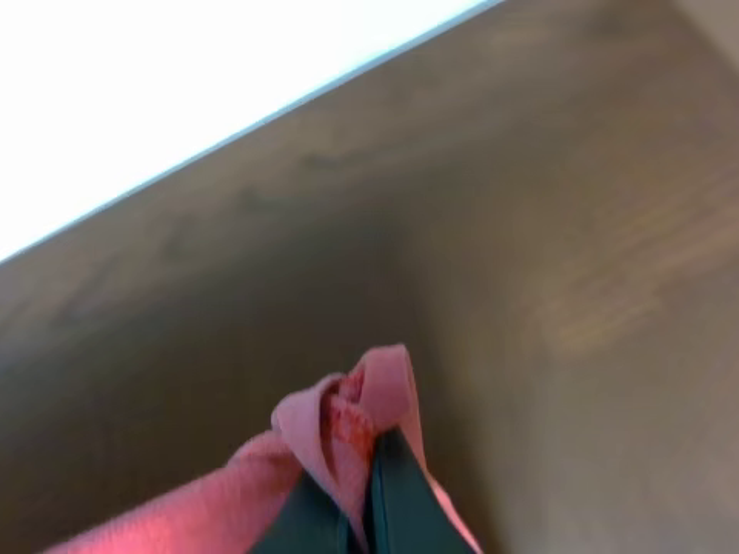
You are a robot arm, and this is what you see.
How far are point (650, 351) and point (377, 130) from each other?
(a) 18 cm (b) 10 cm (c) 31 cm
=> c
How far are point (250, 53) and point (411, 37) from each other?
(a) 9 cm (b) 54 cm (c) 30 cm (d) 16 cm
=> d
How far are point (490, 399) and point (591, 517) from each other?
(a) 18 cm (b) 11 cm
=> b
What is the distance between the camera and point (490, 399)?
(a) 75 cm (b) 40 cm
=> b
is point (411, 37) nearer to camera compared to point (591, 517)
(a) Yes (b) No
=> b
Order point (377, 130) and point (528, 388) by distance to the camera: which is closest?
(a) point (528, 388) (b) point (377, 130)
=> a
